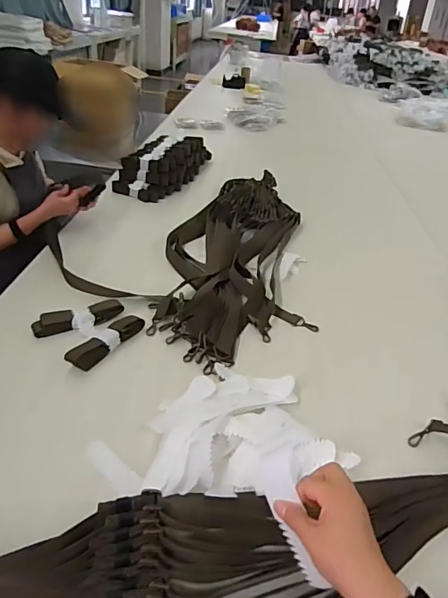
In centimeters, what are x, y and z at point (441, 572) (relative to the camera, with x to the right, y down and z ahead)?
(31.7, 39.6, 67.7)

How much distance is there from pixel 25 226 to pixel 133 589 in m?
1.06

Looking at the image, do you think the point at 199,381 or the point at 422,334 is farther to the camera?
the point at 422,334

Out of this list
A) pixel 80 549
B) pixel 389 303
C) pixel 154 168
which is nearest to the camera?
pixel 80 549

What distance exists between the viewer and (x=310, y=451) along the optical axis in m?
0.81

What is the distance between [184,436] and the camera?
84.4 centimetres

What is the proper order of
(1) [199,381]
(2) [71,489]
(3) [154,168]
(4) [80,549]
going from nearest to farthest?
1. (4) [80,549]
2. (2) [71,489]
3. (1) [199,381]
4. (3) [154,168]

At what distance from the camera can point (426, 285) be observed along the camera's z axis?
1349 millimetres

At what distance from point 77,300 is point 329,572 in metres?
0.89

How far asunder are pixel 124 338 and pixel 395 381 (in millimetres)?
605

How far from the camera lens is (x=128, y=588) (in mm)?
616

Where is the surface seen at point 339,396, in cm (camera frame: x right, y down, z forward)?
(24.2, 20.1, 96.2)

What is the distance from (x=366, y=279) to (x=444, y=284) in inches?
9.38

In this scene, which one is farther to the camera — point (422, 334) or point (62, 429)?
point (422, 334)

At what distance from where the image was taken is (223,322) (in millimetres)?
1077

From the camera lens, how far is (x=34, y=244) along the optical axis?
4.667 ft

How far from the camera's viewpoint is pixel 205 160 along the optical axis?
211.9 centimetres

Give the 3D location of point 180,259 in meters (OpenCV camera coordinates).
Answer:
(-0.126, -0.117, 1.342)

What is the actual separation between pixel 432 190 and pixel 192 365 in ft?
5.80

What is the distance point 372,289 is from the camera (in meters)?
1.33

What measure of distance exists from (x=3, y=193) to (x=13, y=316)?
1.472 ft

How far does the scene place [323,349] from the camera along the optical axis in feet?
3.54

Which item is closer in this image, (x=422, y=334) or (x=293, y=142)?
(x=422, y=334)
